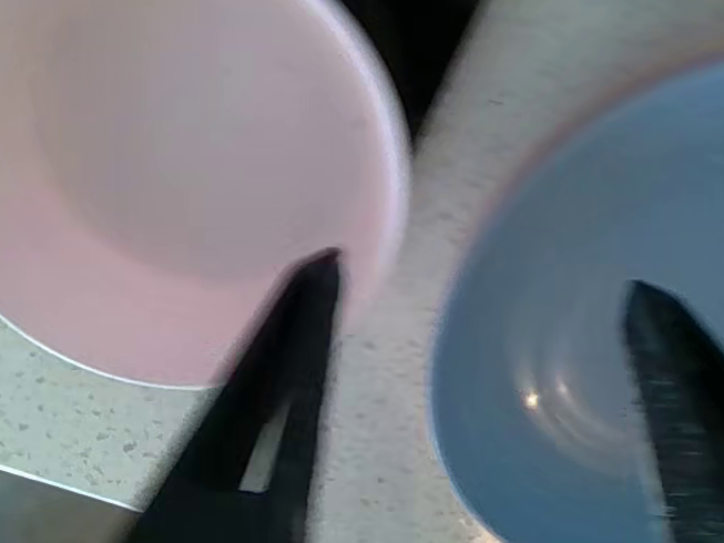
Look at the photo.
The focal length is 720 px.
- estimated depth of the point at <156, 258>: 230mm
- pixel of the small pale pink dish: <149, 131>
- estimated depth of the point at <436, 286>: 253mm
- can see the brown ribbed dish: No
